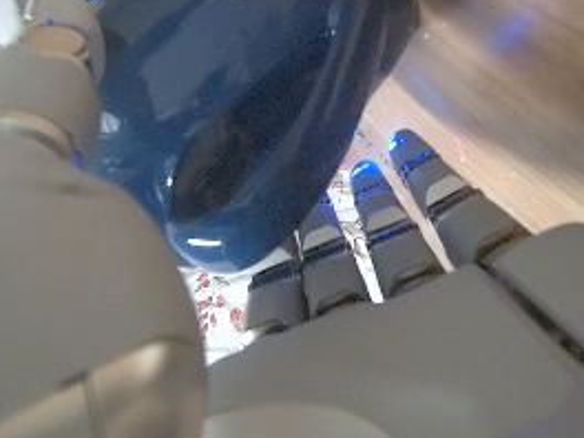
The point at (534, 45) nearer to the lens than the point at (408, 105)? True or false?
true
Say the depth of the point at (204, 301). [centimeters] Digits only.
79.5
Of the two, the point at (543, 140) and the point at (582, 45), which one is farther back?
point at (543, 140)
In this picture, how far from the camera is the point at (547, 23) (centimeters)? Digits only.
10.1
